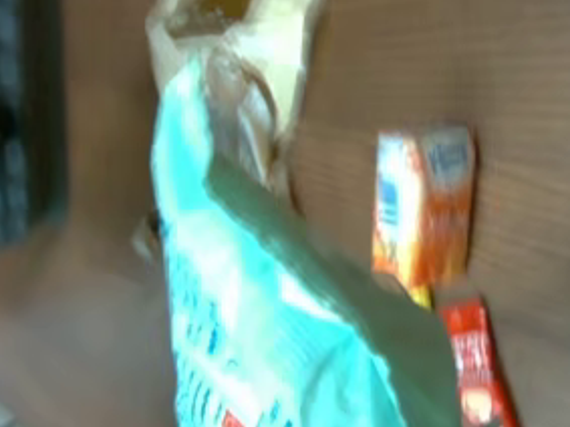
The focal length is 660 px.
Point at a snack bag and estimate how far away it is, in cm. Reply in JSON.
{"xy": [425, 160], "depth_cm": 30.1}
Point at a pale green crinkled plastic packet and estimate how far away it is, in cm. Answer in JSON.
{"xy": [315, 361], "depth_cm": 8.6}
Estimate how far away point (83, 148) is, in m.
0.581
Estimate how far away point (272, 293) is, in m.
0.094
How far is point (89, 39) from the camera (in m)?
0.545
